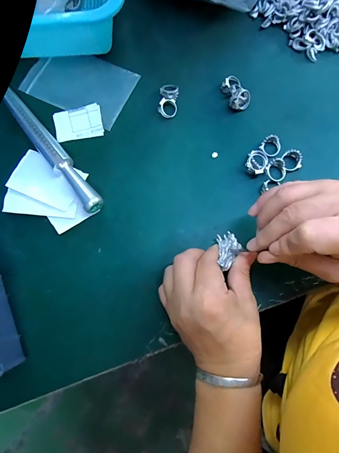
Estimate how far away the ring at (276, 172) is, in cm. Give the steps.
Edge pixels: (276, 158), (276, 182)
Real size ~ 2.6 cm
Size in pixels = 182 - 158 = 24 px
Focal length ~ 270 px
Depth = focal length * real size / size in pixels = 270 * 2.6 / 24 = 29.2 cm
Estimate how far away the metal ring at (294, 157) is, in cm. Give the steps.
Edge pixels: (291, 149), (291, 172)
Real size ~ 2.5 cm
Size in pixels = 172 - 149 = 23 px
Depth = focal length * real size / size in pixels = 270 * 2.5 / 23 = 29.3 cm
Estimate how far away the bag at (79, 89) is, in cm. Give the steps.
Edge pixels: (35, 63), (125, 104)
Real size ~ 11.6 cm
Size in pixels = sqrt((125 - 35)**2 + (104 - 63)**2) = 99 px
Depth = focal length * real size / size in pixels = 270 * 11.6 / 99 = 31.6 cm
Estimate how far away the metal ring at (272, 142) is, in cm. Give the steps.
Edge pixels: (278, 136), (264, 153)
Real size ~ 2.4 cm
Size in pixels = sqrt((278 - 264)**2 + (153 - 136)**2) = 22 px
Depth = focal length * real size / size in pixels = 270 * 2.4 / 22 = 29.5 cm
